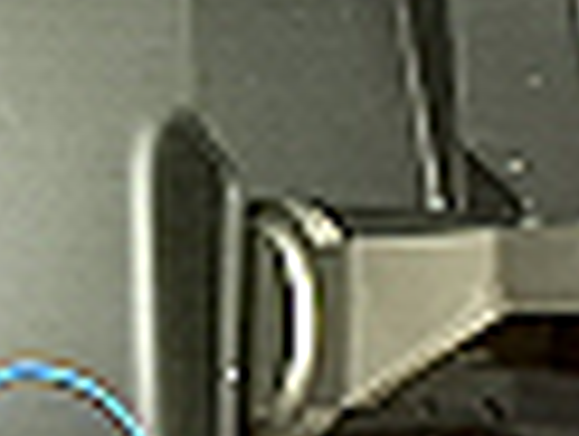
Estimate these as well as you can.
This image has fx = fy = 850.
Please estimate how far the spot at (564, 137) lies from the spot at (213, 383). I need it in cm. About 33.1 cm, straight-line.
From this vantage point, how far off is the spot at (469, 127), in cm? The depth is 57.9 cm.
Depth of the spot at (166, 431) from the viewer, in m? The depth is 0.418 m.
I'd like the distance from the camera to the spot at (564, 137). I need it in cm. The depth is 62.1 cm.
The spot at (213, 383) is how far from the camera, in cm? Approximately 41.8 cm.
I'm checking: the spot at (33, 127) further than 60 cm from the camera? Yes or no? No.
